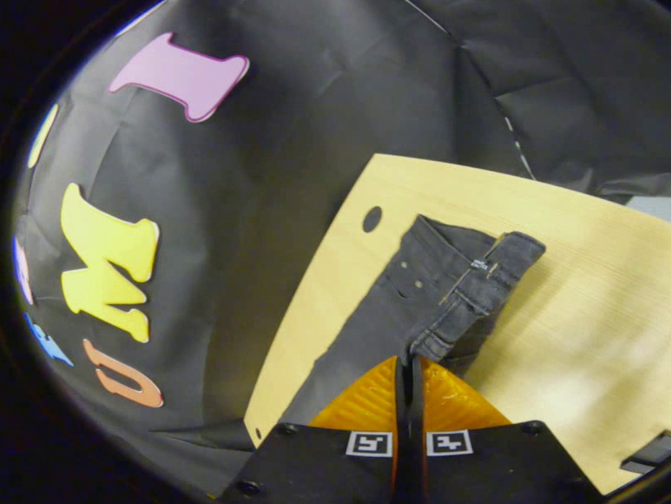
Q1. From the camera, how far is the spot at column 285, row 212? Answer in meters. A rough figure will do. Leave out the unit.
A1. 0.53

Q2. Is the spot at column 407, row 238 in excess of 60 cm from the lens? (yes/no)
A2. No.

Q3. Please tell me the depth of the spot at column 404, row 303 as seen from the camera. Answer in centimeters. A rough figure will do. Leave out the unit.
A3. 31

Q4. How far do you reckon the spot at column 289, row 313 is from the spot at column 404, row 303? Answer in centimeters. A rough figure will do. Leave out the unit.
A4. 39

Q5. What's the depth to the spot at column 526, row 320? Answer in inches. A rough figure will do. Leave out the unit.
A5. 7

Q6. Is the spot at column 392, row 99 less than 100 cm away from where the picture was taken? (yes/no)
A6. Yes.

